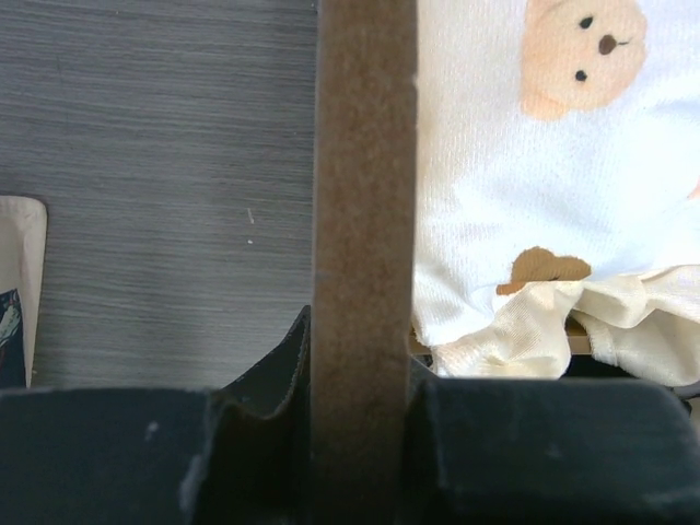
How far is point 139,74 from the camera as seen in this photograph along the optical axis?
280mm

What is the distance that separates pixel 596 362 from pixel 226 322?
0.759 ft

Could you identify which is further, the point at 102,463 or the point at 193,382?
the point at 193,382

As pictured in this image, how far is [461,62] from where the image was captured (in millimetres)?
131

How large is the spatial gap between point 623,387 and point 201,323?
291mm

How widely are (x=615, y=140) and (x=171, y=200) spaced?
256 mm

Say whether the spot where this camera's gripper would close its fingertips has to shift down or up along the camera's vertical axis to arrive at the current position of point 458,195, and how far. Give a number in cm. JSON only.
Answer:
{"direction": "up", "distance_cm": 4.1}

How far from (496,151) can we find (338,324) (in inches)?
3.82

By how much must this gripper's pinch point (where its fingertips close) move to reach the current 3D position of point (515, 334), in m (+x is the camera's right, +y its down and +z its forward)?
(0.070, 0.010, 0.023)

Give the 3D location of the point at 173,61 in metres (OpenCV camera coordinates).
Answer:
(-0.117, -0.134, 0.281)

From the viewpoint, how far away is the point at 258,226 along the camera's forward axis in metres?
0.29

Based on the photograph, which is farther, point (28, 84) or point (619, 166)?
point (28, 84)

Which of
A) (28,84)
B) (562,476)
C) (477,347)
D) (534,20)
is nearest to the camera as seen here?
(562,476)

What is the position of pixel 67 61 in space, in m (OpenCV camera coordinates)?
(-0.185, -0.132, 0.276)

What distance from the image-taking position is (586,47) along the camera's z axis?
0.12m

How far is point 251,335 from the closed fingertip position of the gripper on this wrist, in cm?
16.6

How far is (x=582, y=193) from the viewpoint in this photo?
13.6cm

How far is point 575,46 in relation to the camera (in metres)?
0.12

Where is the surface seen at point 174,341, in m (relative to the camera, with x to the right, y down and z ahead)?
(-0.122, 0.053, 0.295)

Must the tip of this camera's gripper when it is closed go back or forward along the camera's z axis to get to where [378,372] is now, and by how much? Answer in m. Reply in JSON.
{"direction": "back", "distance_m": 0.088}

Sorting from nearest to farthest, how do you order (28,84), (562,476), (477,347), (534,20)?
(562,476), (534,20), (477,347), (28,84)

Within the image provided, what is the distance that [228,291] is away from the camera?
0.29 metres

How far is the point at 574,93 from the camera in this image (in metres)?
0.13

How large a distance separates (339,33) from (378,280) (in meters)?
0.03

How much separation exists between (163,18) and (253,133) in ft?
0.31

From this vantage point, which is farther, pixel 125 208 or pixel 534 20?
pixel 125 208

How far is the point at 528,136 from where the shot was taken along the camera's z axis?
0.432 feet
